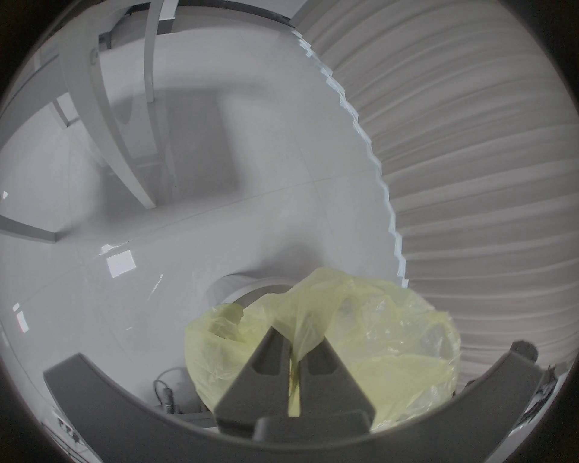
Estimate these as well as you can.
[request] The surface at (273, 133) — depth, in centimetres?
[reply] 54.2 centimetres
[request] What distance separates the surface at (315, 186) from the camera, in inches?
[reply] 24.5 inches
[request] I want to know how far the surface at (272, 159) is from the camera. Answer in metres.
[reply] 0.526 metres
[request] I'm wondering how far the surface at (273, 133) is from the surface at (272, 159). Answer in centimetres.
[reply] 12.3 centimetres
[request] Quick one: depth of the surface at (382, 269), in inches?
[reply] 34.3 inches
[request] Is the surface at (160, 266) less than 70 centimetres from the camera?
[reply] yes
